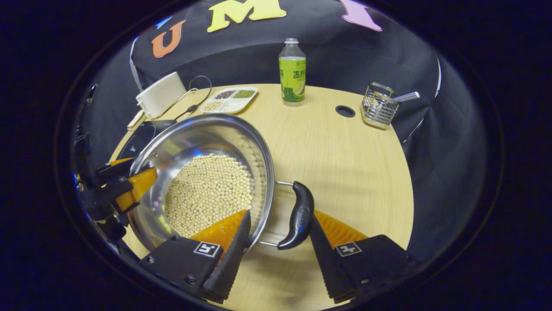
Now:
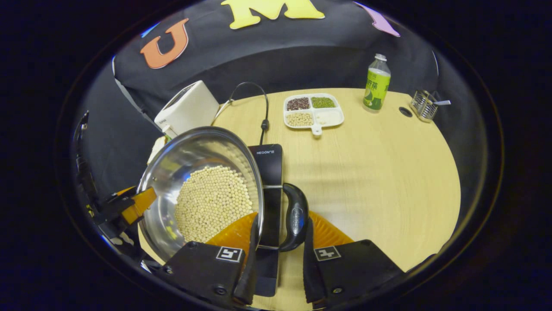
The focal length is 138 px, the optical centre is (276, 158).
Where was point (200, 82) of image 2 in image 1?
[174, 73]
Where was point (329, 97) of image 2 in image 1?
[255, 90]
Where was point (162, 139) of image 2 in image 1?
[142, 112]
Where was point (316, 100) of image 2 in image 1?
[242, 92]
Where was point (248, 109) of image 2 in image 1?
[197, 98]
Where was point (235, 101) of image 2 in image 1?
[198, 90]
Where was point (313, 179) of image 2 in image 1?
hidden
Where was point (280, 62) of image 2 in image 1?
[237, 60]
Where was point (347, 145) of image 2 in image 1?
hidden
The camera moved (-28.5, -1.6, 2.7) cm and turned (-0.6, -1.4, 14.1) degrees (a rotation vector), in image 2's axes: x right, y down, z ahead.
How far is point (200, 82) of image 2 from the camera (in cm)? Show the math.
Match in image 1: (174, 73)
Lens distortion: too large to triangulate
Depth by eye ≈ 35.2 cm
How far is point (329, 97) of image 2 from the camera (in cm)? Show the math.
Match in image 1: (255, 90)
Lens distortion: too large to triangulate
Depth by eye ≈ 37.1 cm
